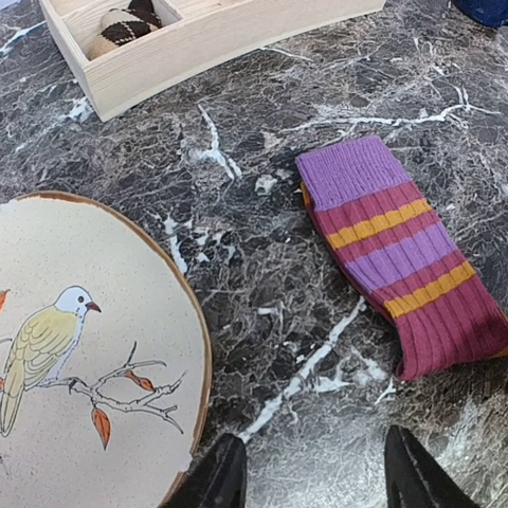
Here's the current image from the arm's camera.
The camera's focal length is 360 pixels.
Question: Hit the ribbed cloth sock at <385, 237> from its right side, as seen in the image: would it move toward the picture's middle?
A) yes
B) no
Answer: A)

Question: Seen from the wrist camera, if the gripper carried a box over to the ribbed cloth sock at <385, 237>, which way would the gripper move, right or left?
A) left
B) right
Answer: B)

